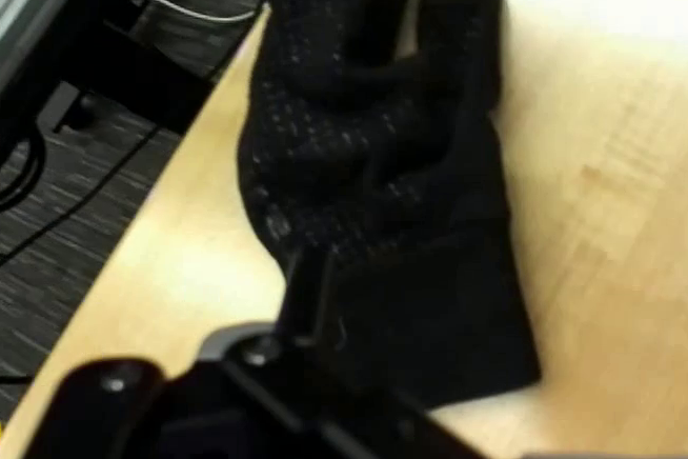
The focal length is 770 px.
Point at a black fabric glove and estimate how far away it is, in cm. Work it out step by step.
Location: (369, 162)
Edges: (243, 127), (497, 101)
Size in the image = √((497 - 243)² + (127 - 101)²) = 255 px
Actual size ≈ 9.1 cm
Distance = focal length × actual size / size in the image = 770 × 9.1 / 255 = 27.5 cm
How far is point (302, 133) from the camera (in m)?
0.264
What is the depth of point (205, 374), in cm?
11.4
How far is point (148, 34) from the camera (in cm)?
167.1
